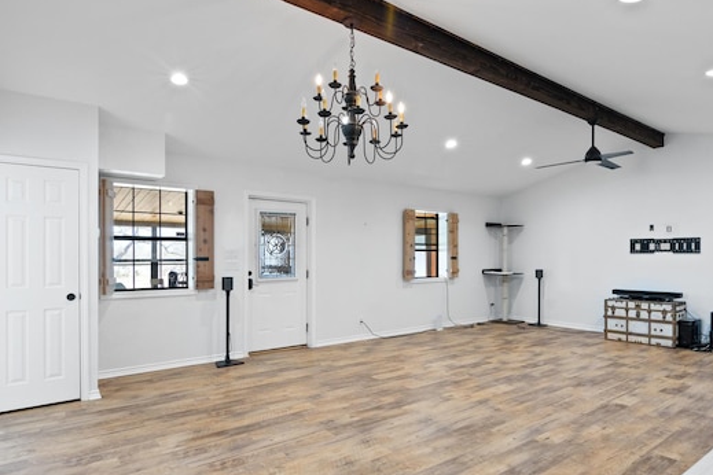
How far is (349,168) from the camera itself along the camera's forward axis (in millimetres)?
6838

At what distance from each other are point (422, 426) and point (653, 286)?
5566 mm

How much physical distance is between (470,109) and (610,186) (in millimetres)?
3788

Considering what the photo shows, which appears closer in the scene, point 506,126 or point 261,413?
point 261,413

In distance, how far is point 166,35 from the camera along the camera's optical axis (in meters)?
3.62

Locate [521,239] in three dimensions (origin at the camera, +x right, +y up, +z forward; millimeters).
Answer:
(3190, -42, 9181)

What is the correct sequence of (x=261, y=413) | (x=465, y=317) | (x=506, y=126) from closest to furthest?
(x=261, y=413) < (x=506, y=126) < (x=465, y=317)

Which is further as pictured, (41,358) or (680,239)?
(680,239)

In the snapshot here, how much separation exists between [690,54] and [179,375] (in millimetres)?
5557

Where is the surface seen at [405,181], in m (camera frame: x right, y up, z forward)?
(0.80, 0.89, 7.73)

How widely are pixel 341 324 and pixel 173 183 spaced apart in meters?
3.04

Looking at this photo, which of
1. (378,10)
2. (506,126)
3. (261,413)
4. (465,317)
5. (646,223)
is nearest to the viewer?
(378,10)

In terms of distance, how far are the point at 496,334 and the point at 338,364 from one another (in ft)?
10.5

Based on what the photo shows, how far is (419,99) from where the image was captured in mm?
5127

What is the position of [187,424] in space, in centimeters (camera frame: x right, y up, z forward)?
(-132, -147, 378)

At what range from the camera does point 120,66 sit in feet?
13.0

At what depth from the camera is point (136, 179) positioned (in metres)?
5.39

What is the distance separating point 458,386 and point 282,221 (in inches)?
129

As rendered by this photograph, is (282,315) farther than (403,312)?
No

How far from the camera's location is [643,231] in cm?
746

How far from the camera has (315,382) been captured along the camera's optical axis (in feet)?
16.3

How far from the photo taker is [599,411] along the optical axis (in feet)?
13.0

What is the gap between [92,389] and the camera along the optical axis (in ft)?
14.8
